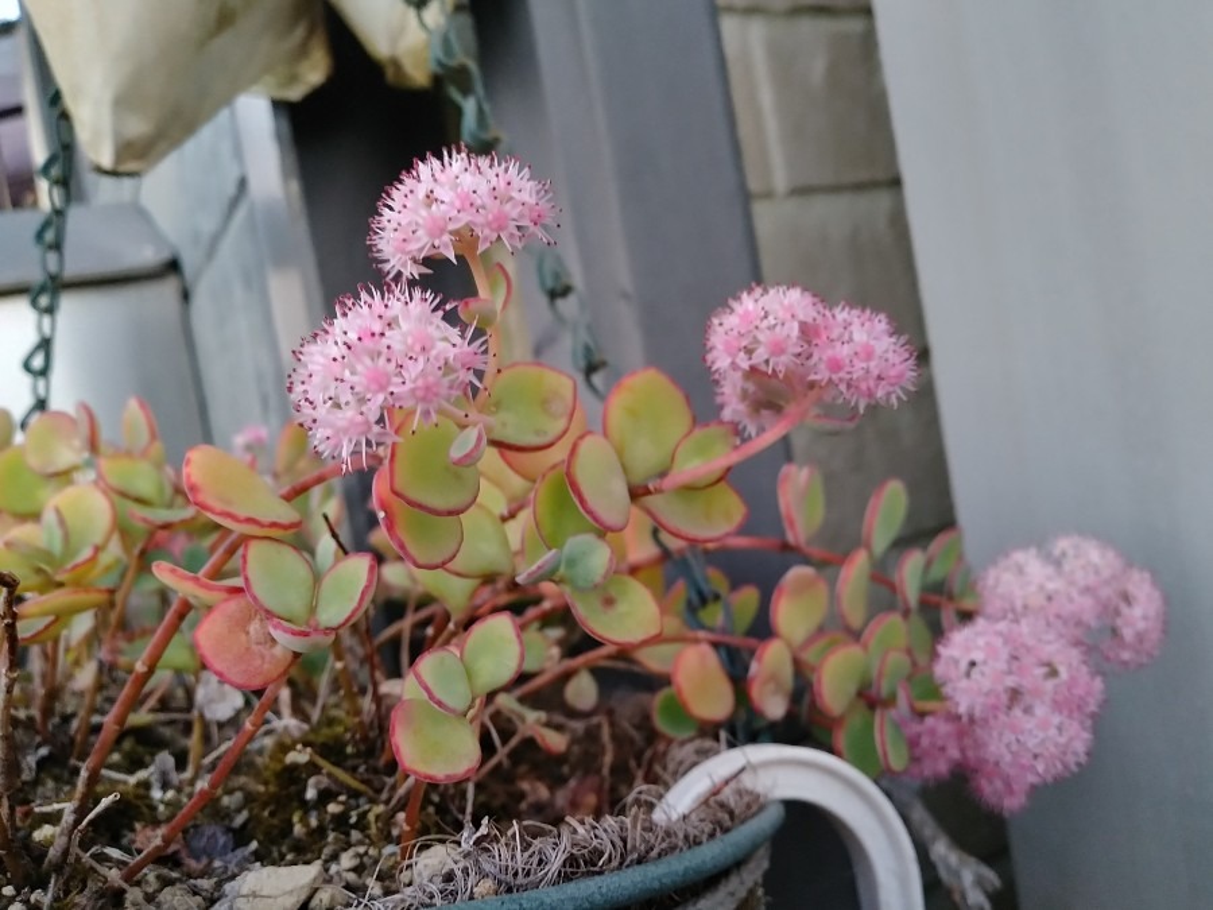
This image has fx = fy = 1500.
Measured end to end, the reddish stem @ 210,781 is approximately 0.056 meters.
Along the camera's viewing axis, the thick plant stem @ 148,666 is 0.310 meters out.
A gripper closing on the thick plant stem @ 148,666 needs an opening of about 0.004 meters.
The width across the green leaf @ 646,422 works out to 0.020 meters.
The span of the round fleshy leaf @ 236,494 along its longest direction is 0.025 meters.
